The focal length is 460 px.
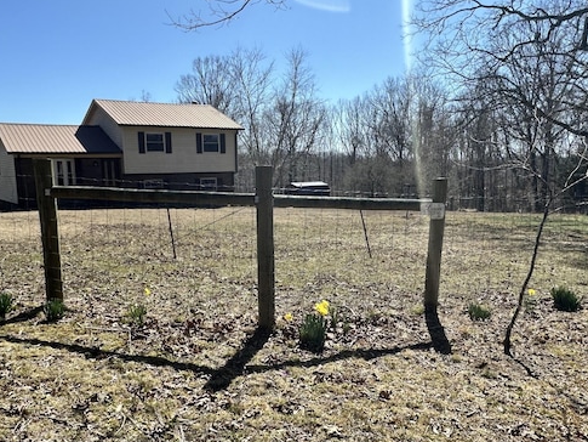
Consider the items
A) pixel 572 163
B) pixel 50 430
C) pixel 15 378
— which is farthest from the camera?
pixel 572 163

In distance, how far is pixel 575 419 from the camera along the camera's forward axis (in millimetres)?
3361

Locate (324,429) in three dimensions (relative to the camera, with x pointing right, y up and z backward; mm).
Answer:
(201, -1394, -3057)

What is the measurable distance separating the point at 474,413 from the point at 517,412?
0.33 meters

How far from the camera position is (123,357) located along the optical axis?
157 inches

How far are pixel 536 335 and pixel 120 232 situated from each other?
36.4 feet

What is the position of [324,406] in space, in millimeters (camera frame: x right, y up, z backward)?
(220, -1359, -3357)

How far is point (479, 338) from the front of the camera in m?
4.96

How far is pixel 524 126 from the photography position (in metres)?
18.8

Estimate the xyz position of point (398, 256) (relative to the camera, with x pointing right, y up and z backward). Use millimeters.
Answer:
(2297, -801, -10365)

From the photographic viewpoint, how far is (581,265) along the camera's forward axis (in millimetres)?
9598

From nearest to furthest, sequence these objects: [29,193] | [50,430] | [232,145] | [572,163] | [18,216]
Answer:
[50,430] < [572,163] < [18,216] < [29,193] < [232,145]

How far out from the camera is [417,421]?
10.5ft

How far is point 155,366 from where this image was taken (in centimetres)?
385

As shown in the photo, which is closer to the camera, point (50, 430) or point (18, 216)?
point (50, 430)

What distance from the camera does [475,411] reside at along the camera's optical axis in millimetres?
3393

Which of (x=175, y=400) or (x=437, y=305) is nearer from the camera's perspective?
(x=175, y=400)

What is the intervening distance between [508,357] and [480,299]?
242cm

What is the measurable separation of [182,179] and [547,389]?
25022mm

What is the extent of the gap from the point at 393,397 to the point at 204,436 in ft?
4.87

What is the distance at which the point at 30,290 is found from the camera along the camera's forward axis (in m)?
6.12

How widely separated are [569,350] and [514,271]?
4.39 m

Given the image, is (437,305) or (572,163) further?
(572,163)
